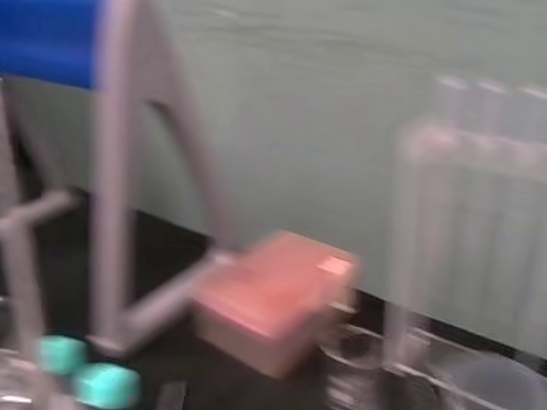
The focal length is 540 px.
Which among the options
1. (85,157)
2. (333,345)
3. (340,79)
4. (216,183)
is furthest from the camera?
(85,157)

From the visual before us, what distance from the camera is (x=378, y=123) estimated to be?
2.339 ft

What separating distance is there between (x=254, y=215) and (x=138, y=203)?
349 millimetres

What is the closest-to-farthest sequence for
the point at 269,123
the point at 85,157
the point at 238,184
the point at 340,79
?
the point at 340,79 < the point at 269,123 < the point at 238,184 < the point at 85,157

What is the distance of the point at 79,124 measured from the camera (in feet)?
3.909

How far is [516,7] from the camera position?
559 mm

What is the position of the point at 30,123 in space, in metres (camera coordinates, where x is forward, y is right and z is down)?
(0.634, -0.290, -0.098)

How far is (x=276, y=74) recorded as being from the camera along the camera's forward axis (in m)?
0.785

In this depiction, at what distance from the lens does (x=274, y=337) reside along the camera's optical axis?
389mm

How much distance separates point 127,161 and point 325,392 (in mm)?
224

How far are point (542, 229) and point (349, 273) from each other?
27.4 centimetres

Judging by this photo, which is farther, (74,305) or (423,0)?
(423,0)

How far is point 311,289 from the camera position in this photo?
0.419m

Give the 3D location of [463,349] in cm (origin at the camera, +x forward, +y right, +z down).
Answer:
(42.3, 14.9, 11.4)

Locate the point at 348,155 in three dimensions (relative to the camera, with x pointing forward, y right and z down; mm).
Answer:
(764, 106, -69)

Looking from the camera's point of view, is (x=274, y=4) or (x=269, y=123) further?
(x=269, y=123)

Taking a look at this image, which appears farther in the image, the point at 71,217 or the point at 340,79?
the point at 340,79

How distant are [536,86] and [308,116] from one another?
12.06 inches

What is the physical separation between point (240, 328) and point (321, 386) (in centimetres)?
7.3

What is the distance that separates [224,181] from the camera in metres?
0.954

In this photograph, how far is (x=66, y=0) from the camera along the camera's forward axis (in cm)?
40.9

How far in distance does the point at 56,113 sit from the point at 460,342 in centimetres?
108.6

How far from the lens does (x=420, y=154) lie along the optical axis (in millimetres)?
333
